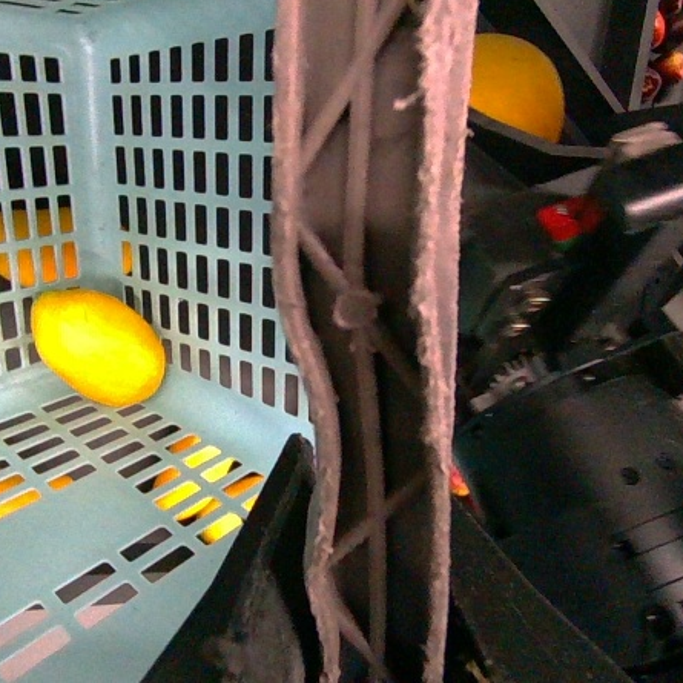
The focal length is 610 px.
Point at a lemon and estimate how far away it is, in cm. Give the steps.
Position in the image: (97, 346)
Opposite edges: (40, 296), (154, 391)
Apparent size = sqrt((154 - 40)^2 + (391 - 296)^2) = 148 px
Actual size: about 7.9 cm
Distance = focal length * actual size / apparent size = 610 * 7.9 / 148 = 32.6 cm
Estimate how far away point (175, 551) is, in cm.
24.8
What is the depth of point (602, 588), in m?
0.13
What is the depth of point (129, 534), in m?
0.26
